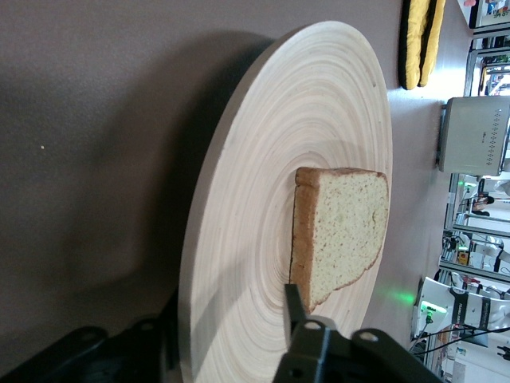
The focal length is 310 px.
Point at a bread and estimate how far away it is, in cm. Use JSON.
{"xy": [340, 203], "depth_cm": 26.2}
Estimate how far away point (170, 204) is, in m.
0.162
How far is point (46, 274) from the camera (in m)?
0.119
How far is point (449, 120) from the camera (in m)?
0.972
